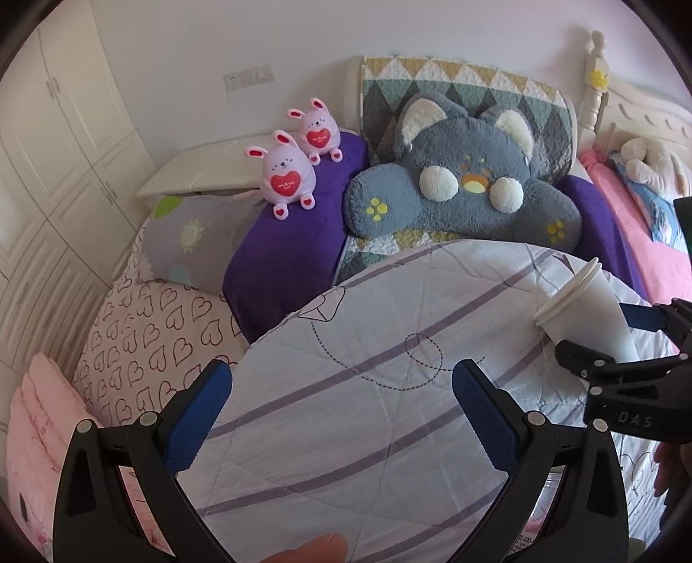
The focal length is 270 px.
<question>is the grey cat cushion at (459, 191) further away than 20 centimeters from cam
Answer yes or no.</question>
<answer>yes</answer>
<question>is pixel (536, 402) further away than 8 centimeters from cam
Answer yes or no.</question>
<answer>yes</answer>
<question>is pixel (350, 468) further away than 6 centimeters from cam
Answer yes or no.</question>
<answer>yes</answer>
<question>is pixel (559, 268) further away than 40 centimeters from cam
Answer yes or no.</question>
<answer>no</answer>
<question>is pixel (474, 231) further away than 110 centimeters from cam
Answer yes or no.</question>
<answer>no</answer>
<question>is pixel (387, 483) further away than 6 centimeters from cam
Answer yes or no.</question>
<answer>yes</answer>
